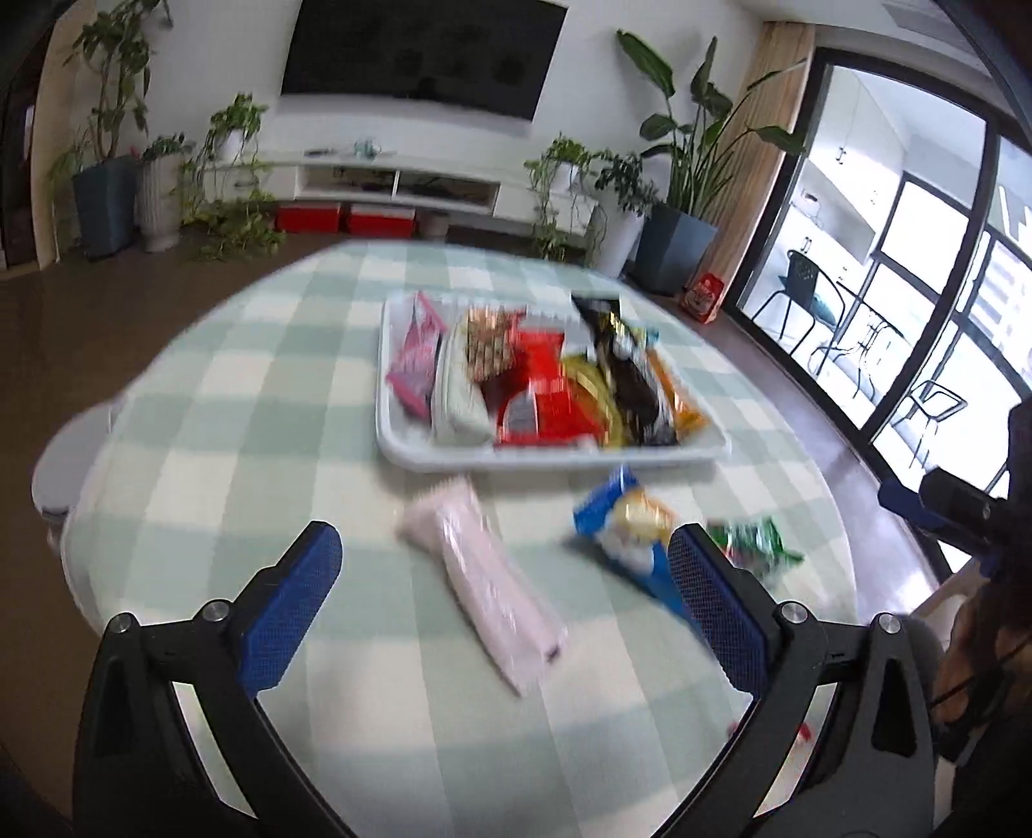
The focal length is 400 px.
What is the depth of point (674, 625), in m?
0.19
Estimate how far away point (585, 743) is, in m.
0.14
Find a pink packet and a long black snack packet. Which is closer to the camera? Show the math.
Pink packet: pixel (413, 368), depth: about 25.7 cm
Long black snack packet: pixel (625, 365), depth: about 30.0 cm
Comparison: 25.7 < 30.0
Closer: pink packet
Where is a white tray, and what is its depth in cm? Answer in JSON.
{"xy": [453, 457], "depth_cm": 21.5}
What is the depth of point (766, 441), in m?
0.38
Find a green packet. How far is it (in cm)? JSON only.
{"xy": [750, 545], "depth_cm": 23.3}
